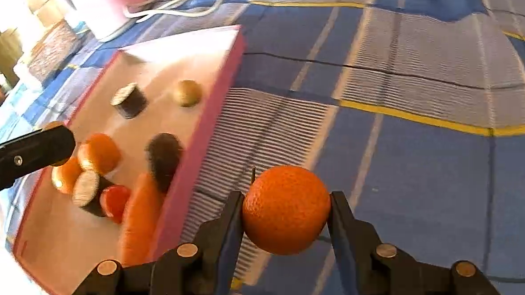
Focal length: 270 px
Q1. Assuming the lens faces north, is the orange fruit at column 287, row 203 east or west of the carrot? Return JSON.
A1. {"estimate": "east"}

Q2. To decrease the gap between the carrot and the orange fruit at column 287, row 203 by moving only the carrot, do I sweep it left or right in the image? Return JSON.
A2. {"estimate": "right"}

Q3. If they were exactly equal in size, which would fill less of the frame: the orange fruit at column 287, row 203 or the carrot? Return JSON.
A3. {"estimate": "the carrot"}

